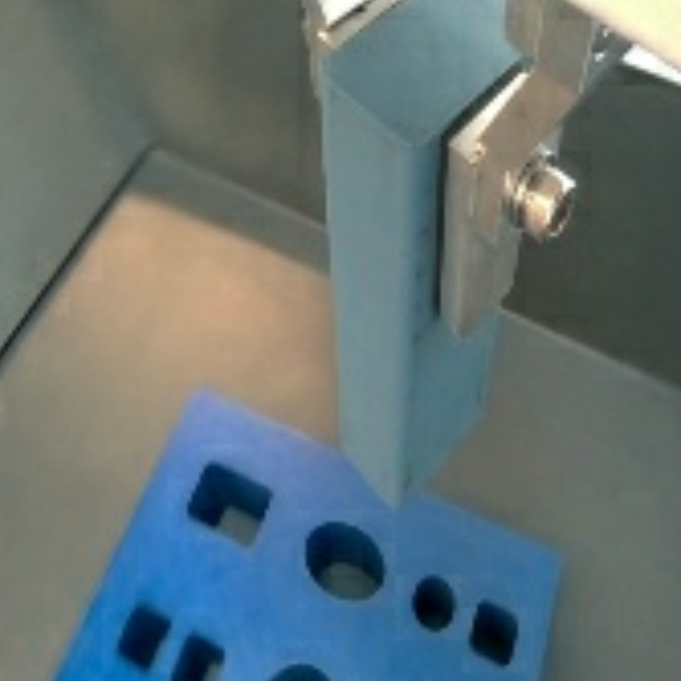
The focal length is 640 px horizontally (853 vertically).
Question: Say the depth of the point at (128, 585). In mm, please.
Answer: 345

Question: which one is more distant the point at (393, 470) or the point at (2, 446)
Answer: point at (2, 446)

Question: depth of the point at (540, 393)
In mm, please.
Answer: 435

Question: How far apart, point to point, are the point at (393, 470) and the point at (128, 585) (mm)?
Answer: 225

